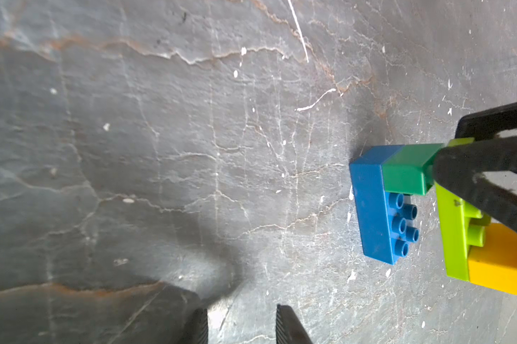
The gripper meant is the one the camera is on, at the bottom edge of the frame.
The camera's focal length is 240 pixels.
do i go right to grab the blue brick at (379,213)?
yes
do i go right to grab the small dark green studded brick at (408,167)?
yes
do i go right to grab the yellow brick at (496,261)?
yes
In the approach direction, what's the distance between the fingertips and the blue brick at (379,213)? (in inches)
2.3 inches from the fingertips.
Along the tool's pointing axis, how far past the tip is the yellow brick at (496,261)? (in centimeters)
2.5 centimeters forward.
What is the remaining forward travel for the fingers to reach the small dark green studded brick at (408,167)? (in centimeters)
About 5.0 centimeters along the axis.
